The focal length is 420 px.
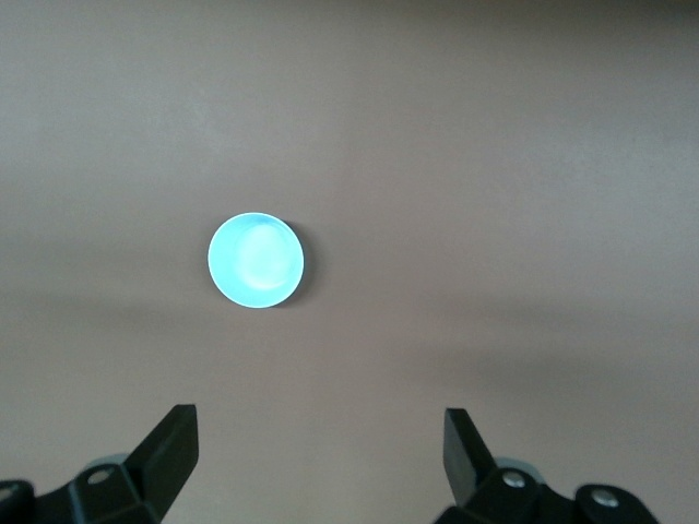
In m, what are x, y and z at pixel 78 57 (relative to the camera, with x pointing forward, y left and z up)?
(0.541, 0.354, 0.267)

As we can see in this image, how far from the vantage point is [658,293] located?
54.4 centimetres

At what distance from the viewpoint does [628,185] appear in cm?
52.9

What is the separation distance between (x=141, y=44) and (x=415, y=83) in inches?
13.90

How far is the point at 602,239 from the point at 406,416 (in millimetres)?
349

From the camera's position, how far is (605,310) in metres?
0.551

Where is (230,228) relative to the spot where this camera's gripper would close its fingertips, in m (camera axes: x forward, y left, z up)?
(0.373, 0.143, 0.104)

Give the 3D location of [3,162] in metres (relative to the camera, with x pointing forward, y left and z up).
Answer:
(0.566, 0.471, 0.137)

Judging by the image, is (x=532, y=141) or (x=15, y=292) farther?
(x=15, y=292)

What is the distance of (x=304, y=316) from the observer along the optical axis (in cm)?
57.6

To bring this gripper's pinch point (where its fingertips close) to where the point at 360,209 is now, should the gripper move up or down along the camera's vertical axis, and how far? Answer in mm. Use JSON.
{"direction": "up", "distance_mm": 131}

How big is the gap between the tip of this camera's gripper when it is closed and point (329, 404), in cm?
45.0

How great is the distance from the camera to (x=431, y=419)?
585 millimetres

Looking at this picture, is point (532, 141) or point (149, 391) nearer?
point (532, 141)

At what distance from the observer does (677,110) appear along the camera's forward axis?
514mm

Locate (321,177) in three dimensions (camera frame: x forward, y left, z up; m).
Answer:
(0.548, 0.040, 0.112)

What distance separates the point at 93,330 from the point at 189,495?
0.282 meters

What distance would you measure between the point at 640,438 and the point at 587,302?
0.205 m

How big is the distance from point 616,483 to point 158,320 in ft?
2.206

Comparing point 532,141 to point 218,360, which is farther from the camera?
point 218,360

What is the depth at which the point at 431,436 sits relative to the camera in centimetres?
58.8

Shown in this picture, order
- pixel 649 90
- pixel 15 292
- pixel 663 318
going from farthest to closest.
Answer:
1. pixel 15 292
2. pixel 663 318
3. pixel 649 90

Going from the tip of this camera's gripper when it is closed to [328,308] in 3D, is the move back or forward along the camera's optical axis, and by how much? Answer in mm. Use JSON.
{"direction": "forward", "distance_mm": 409}

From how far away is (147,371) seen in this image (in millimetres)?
600

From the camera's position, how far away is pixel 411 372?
57.7 cm

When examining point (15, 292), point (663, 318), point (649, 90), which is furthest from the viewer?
point (15, 292)

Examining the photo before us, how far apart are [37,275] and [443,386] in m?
0.587
